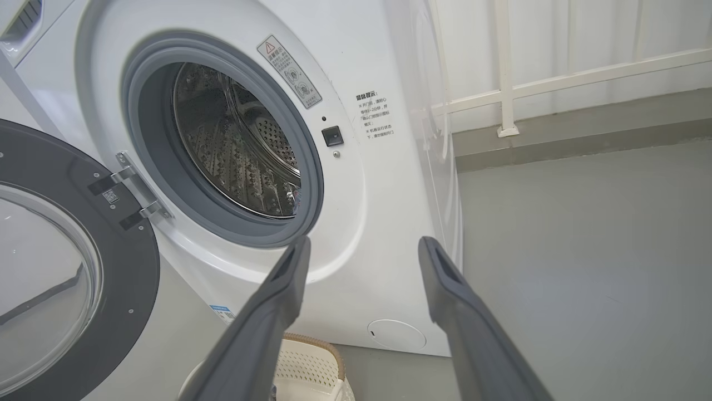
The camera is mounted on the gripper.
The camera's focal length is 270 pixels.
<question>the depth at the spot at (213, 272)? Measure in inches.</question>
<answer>21.1 inches</answer>
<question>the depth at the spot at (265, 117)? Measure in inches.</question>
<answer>26.3 inches</answer>
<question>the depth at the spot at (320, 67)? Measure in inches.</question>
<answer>10.0 inches</answer>
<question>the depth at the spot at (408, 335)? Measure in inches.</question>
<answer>18.2 inches</answer>
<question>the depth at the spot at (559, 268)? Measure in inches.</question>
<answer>22.0 inches</answer>
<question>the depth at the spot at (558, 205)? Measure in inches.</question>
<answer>27.5 inches</answer>
